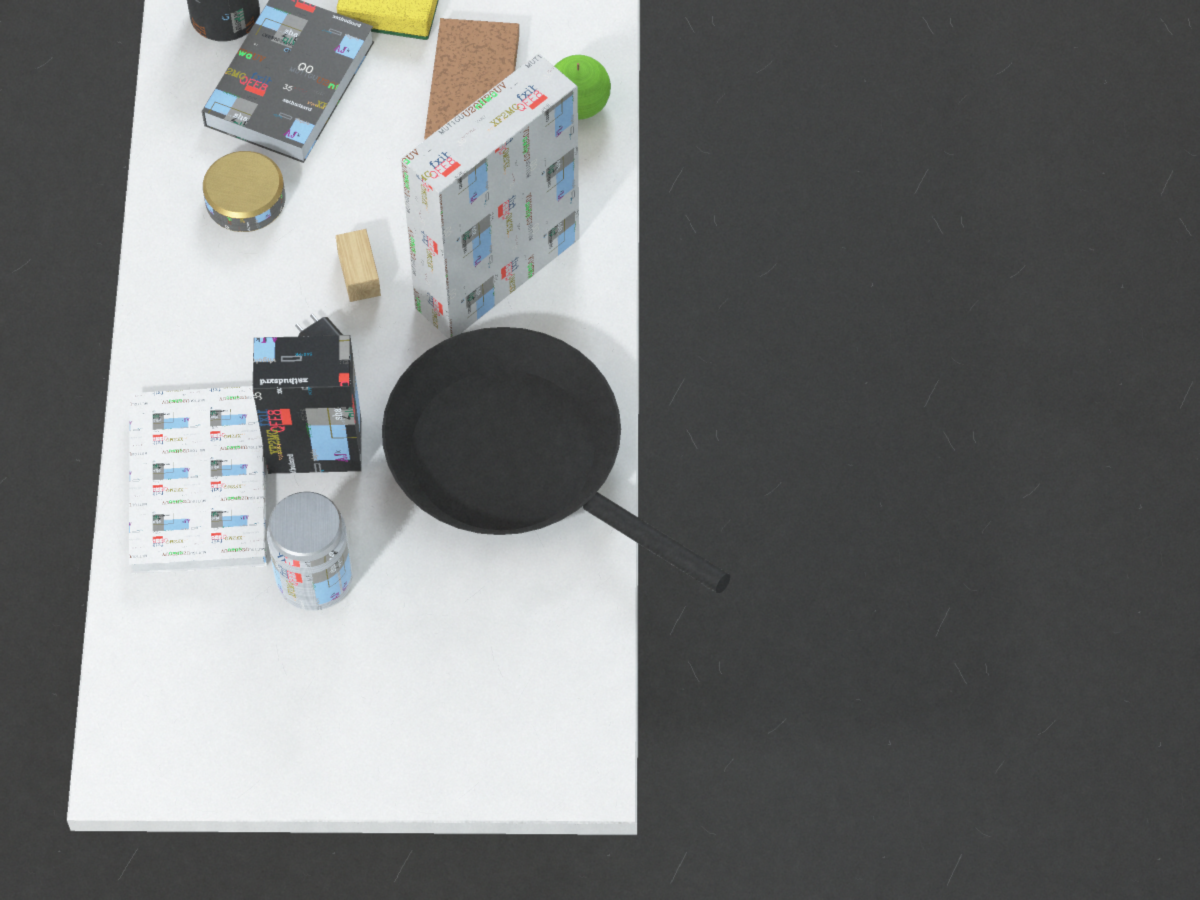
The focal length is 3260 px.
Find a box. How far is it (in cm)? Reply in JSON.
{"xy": [307, 403], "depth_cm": 316.7}
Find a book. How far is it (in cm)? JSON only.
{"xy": [288, 77], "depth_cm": 349.3}
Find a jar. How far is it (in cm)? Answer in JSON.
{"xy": [309, 551], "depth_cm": 311.2}
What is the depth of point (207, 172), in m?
3.43
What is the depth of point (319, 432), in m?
3.22
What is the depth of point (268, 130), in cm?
345.9
